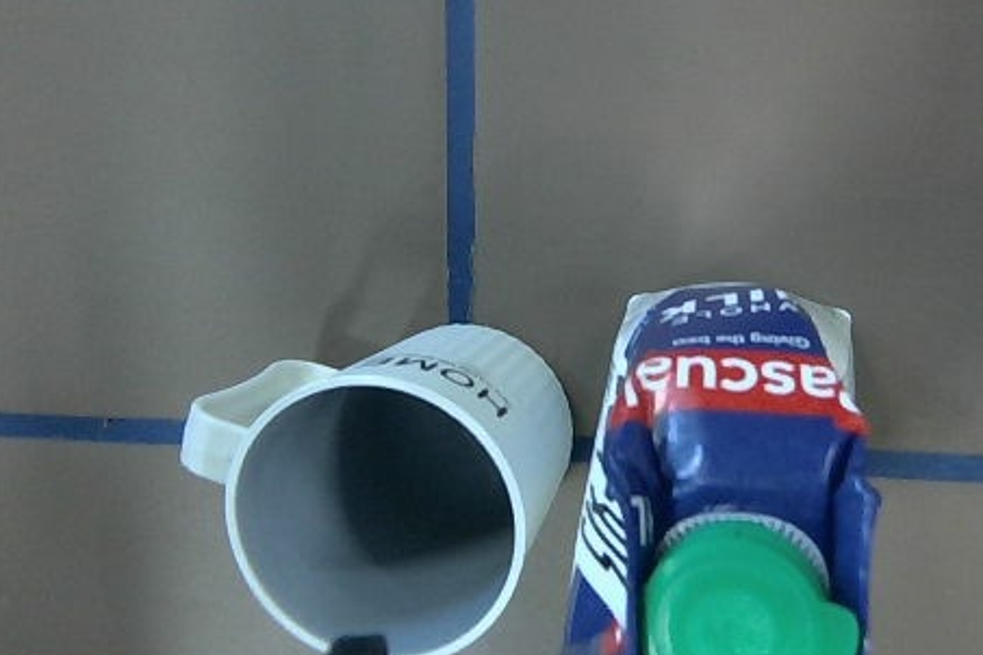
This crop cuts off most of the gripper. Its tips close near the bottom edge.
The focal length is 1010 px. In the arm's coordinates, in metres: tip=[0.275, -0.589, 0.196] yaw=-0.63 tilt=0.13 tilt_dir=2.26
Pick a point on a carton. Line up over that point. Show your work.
Carton: at (732, 573)
Going straight down, the gripper lands at: (691, 642)
Error right in the picture: about 0.007 m
Error up in the picture: about 0.010 m
Picture right, in the arm's axes = (cos(yaw), sin(yaw)) = (cos(-0.63), sin(-0.63)) = (0.808, -0.589)
Picture up, in the arm's axes = (-sin(yaw), cos(yaw)) = (0.589, 0.808)
Move = error right * picture right + error up * picture up = 0.007 * (0.808, -0.589) + 0.010 * (0.589, 0.808) = (0.012, 0.004) m
Goal = tip + move = (0.275, -0.589) + (0.012, 0.004) = (0.287, -0.585) m
Length of the move = sqrt(0.012^2 + 0.004^2) = 0.013 m
Lined up before the move (within 0.02 m)? 0.013 < 0.02, so yes
